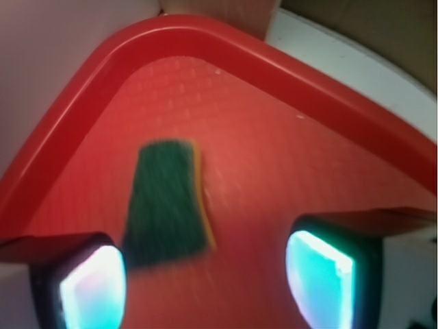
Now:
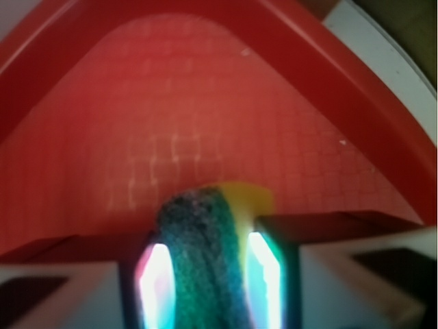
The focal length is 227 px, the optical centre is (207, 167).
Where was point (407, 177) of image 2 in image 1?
[359, 132]
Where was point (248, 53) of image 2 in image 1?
[219, 71]
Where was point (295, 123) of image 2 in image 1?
[261, 111]
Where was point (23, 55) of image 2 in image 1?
[78, 101]
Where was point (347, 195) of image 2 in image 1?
[311, 155]
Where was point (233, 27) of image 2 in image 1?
[206, 57]
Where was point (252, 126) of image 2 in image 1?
[230, 119]
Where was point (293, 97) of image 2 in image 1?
[256, 94]
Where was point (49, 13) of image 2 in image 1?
[89, 73]
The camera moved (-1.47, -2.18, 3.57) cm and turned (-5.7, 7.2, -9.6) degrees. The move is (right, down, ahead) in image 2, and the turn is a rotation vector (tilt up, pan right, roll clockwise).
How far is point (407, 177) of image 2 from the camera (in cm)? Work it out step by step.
In image 1: (359, 132)
Lens distortion: too large to triangulate
Depth by eye ≈ 8.7 cm
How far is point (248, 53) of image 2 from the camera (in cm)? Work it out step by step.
In image 1: (219, 71)
Lens distortion: small
With the camera's turn undone = (219, 71) rotated by (5.7, -7.2, 9.6) degrees = (209, 45)
Disparity in x = 209 - 248 = -39 px
Pixels from centre = 209 - 207 = 2 px
Depth = (focal length * move right - pixels from centre * move ahead) / disparity = (227 * (-1.47) - 2 * 3.57) / (-39) = (-333.69 - 7.14) / (-39) = -340.83 / (-39) = 8.7 cm
